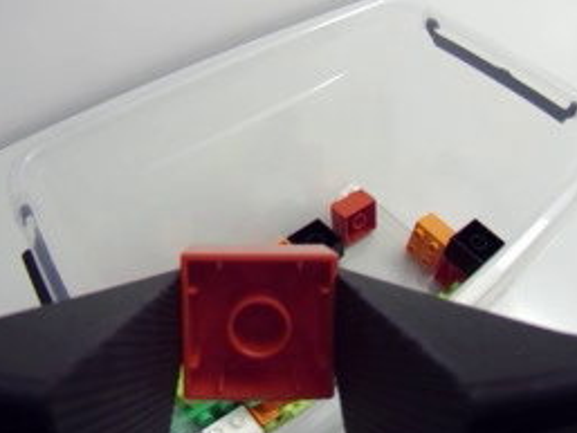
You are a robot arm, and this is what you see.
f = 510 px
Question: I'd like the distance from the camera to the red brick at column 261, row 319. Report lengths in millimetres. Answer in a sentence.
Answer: The estimated depth of the red brick at column 261, row 319 from the camera is 103 mm.

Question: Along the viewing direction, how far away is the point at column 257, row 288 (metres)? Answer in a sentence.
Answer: From where the picture was taken, the point at column 257, row 288 is about 0.102 m away.

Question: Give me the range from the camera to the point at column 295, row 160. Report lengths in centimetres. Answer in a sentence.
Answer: The point at column 295, row 160 is at a depth of 34.5 cm.

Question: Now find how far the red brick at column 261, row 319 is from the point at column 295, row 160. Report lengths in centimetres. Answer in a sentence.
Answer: The distance from the point at column 295, row 160 to the red brick at column 261, row 319 is 25.0 cm.

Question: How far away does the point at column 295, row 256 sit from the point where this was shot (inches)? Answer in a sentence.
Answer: Seen from the camera, the point at column 295, row 256 lies at a depth of 4.0 in.

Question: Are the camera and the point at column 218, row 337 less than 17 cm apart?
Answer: Yes

